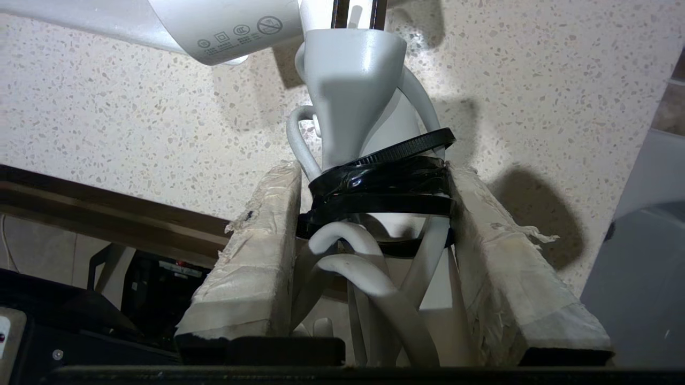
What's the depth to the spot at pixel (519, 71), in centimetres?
27.1 centimetres
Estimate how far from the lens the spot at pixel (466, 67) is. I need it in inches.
10.7 inches
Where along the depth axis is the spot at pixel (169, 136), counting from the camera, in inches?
11.7 inches
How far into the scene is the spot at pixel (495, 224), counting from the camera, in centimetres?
10.0 centimetres
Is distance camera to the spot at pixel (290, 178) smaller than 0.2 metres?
yes
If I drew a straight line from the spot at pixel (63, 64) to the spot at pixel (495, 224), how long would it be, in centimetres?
36.2 centimetres
